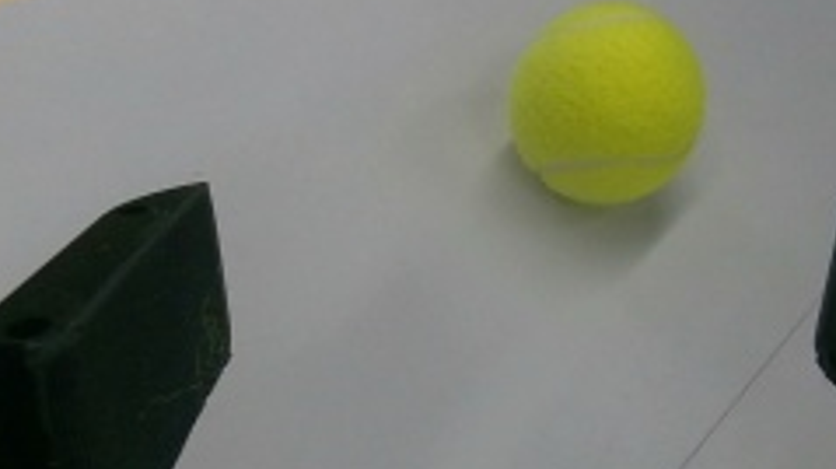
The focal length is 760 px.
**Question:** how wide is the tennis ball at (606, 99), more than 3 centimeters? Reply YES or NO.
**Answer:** YES.

